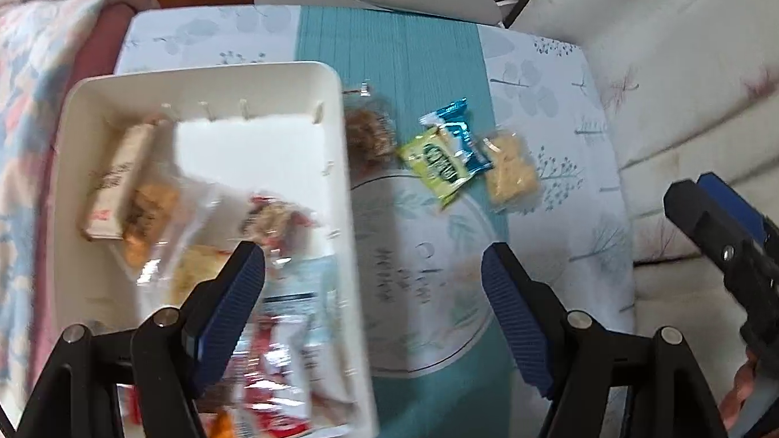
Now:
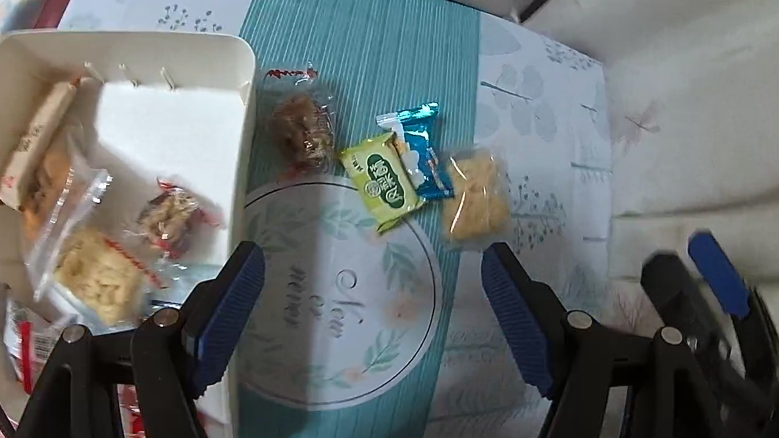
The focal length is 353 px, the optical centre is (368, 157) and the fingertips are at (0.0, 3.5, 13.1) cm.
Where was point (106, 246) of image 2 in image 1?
[216, 255]
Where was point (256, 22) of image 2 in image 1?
[305, 57]
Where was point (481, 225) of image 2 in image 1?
[519, 186]
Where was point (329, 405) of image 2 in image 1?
[429, 368]
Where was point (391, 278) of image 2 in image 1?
[458, 244]
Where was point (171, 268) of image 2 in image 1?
[280, 264]
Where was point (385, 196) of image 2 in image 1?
[442, 175]
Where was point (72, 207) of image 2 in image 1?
[183, 224]
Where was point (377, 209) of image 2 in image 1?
[437, 187]
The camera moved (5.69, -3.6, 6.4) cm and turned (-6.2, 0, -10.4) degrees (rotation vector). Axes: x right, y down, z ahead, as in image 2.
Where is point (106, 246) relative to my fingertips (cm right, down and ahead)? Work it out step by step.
In image 1: (216, 255)
Lens distortion: too large to triangulate
Depth by eye ≈ 19.0 cm
Right of the camera ≈ -18.3 cm
Down from the camera ≈ 6.2 cm
Offset = (right, down, depth) - fingertips = (-18.3, 6.2, 19.0) - (0.0, 3.5, 13.1) = (-18.3, 2.7, 5.9) cm
If I closed now, would that point be between the fingertips? no
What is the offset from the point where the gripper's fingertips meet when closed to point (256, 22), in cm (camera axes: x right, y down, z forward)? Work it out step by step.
In image 1: (305, 57)
Lens distortion: too large to triangulate
Depth by eye ≈ 29.0 cm
Right of the camera ≈ -10.2 cm
Down from the camera ≈ -12.1 cm
Offset = (right, down, depth) - fingertips = (-10.2, -12.1, 29.0) - (0.0, 3.5, 13.1) = (-10.2, -15.6, 15.9) cm
If I closed now, would that point be between the fingertips? no
